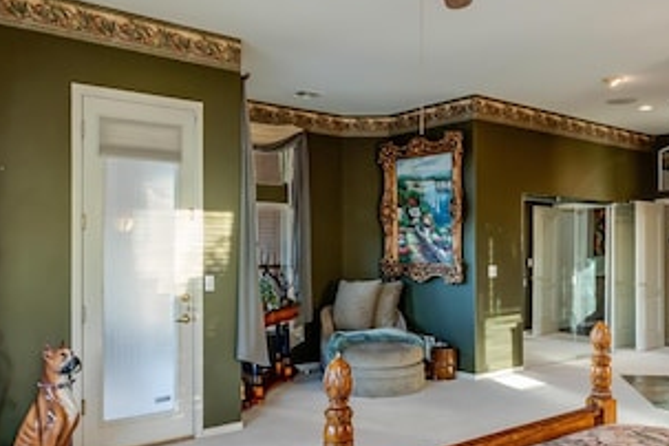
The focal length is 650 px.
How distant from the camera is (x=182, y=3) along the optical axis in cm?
412

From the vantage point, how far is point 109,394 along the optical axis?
434 centimetres

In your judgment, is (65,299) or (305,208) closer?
(65,299)

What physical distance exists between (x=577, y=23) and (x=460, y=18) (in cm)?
77

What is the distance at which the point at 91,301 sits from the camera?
4270 millimetres

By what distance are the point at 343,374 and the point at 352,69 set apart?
382cm

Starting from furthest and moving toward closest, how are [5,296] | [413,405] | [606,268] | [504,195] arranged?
[606,268] > [504,195] > [413,405] > [5,296]

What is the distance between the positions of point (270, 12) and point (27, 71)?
4.86ft

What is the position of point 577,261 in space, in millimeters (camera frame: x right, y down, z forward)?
(3365, 532, 8707)

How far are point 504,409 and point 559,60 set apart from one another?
9.23 ft

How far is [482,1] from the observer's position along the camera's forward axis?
3.84m

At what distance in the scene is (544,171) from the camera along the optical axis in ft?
22.8

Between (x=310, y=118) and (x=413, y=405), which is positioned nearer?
(x=413, y=405)

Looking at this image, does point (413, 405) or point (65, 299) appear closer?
point (65, 299)

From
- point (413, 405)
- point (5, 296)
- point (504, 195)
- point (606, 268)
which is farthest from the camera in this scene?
point (606, 268)

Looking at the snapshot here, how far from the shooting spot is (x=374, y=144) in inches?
290

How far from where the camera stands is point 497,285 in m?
6.53

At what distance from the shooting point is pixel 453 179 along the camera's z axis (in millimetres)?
6500

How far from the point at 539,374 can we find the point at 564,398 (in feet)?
3.49

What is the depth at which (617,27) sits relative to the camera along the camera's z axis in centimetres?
419

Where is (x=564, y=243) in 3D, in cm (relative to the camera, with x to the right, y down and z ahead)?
(317, 29, 870)

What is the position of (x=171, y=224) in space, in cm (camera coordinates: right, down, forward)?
(-109, 1, 459)

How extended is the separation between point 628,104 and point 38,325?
550cm
